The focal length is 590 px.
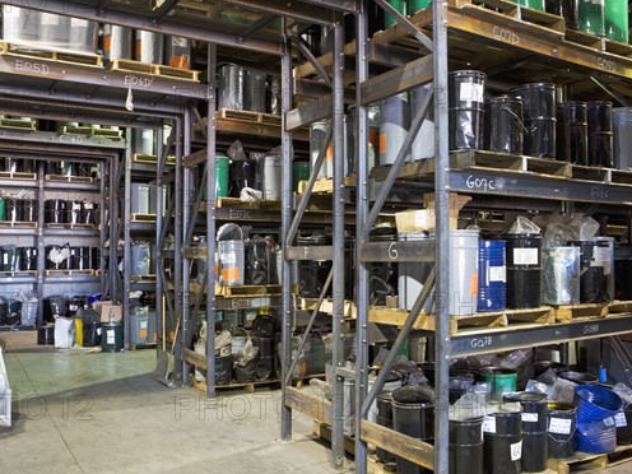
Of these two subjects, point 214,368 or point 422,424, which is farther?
point 214,368

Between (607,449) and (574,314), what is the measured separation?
1087mm

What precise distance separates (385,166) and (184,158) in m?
3.93

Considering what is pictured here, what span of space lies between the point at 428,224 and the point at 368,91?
41.8 inches

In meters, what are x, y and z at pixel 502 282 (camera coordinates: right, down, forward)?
(1.22, 0.30, 3.92)

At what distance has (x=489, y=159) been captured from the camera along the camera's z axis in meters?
3.84

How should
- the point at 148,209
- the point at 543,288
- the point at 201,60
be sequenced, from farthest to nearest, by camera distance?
the point at 148,209, the point at 201,60, the point at 543,288

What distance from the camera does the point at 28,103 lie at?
7.69 meters

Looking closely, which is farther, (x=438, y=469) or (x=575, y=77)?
(x=575, y=77)

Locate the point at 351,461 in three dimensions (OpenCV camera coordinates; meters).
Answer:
(0.27, 1.72, 4.54)

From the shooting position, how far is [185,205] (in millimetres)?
7438

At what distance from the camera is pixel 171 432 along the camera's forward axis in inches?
206

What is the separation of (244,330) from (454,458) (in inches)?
154

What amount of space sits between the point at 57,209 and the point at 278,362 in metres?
6.41

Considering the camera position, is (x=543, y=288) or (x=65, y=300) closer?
(x=543, y=288)

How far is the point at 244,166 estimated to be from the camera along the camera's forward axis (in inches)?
277

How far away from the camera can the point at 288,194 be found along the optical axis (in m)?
5.04

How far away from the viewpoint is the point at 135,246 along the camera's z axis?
1025cm

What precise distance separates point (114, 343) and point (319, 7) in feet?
23.5

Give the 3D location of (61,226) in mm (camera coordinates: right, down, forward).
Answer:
(-4912, -210, 11320)

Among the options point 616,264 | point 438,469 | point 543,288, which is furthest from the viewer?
point 616,264

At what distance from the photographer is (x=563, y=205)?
5.90 metres

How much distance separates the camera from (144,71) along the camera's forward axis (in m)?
6.72
